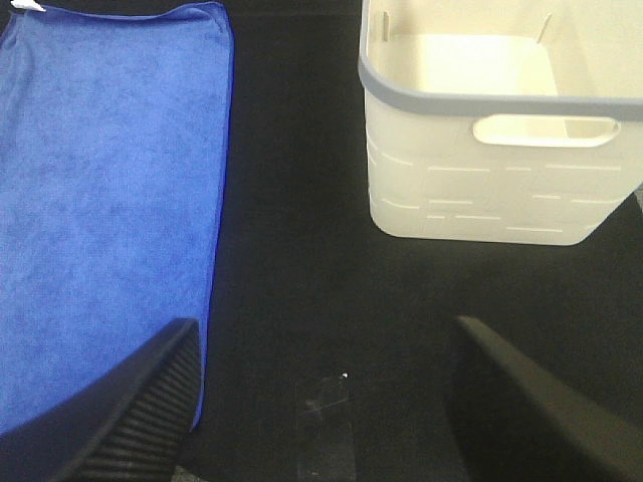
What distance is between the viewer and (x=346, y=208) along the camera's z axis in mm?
530

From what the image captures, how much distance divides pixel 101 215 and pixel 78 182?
5.5cm

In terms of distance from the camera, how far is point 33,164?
56.7cm

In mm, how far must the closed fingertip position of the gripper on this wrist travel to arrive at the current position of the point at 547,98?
273

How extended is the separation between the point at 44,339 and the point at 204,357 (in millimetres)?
149

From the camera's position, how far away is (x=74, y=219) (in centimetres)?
52.8

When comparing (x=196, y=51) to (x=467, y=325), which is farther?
(x=196, y=51)

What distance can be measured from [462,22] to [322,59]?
0.18 meters

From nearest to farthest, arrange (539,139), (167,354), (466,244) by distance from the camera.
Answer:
(167,354), (539,139), (466,244)

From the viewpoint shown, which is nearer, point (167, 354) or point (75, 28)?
point (167, 354)

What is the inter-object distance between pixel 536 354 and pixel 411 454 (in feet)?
0.46

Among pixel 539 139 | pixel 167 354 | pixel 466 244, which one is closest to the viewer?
pixel 167 354

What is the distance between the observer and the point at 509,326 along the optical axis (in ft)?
1.51

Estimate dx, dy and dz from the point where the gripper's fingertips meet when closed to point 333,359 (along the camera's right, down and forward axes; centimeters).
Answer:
(1.0, 9.0, 32.7)

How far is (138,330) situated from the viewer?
0.47 metres

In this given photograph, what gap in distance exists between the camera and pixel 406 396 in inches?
16.92

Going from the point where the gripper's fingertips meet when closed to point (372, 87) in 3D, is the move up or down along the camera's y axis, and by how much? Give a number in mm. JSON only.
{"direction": "up", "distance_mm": 124}

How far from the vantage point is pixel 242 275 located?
492mm

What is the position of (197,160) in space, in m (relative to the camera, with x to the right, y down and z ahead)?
(-0.140, -0.072, 0.567)

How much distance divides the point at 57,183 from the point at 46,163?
0.03 m

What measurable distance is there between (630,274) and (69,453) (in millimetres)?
531

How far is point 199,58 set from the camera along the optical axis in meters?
0.65

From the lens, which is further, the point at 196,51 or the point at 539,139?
the point at 196,51

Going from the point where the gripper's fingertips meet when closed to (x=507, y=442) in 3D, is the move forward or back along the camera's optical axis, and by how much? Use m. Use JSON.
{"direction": "back", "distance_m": 0.029}

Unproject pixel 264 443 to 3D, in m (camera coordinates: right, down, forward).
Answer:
(-0.046, 0.179, 0.413)

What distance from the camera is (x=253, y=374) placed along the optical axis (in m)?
0.44

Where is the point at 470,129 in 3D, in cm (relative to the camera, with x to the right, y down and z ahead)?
(10.3, -6.5, 34.9)
